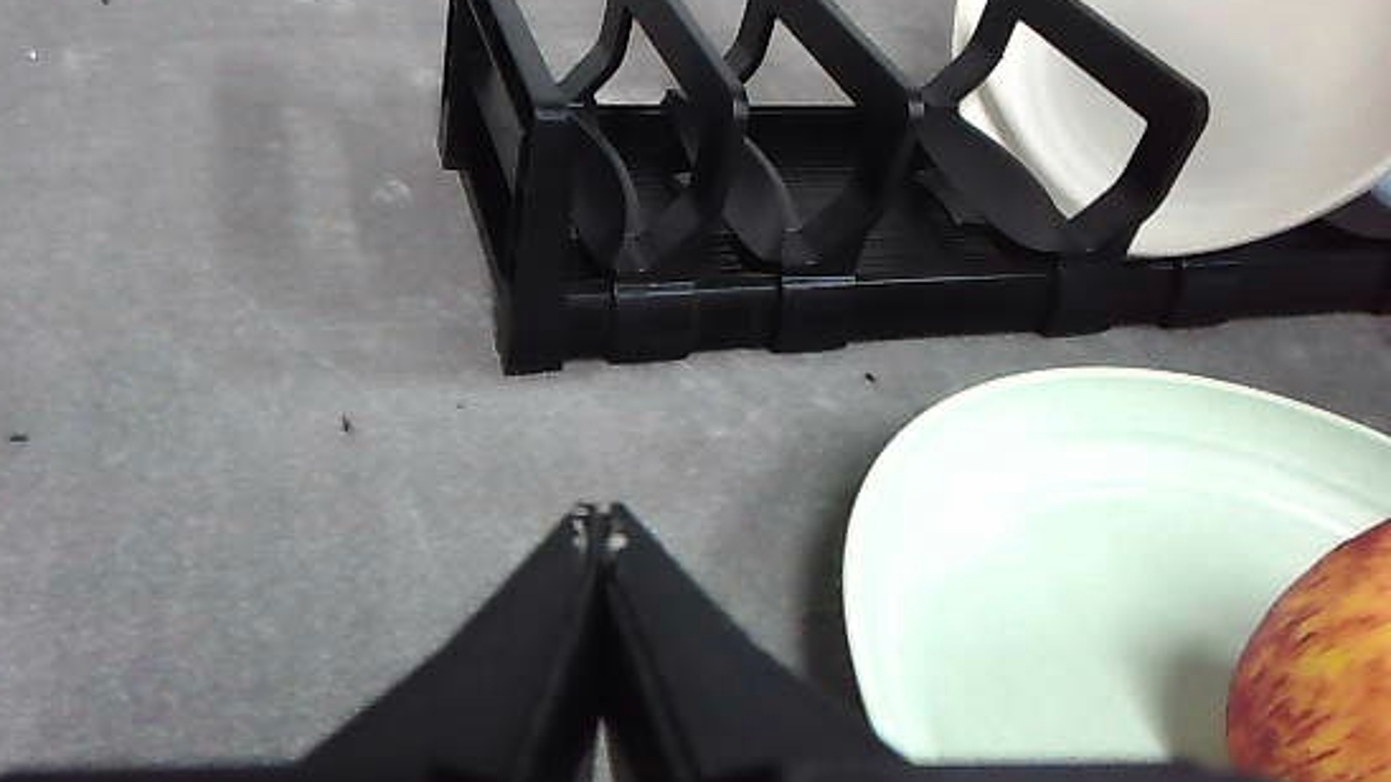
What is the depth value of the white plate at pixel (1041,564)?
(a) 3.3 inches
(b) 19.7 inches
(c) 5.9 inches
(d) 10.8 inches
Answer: (d) 10.8 inches
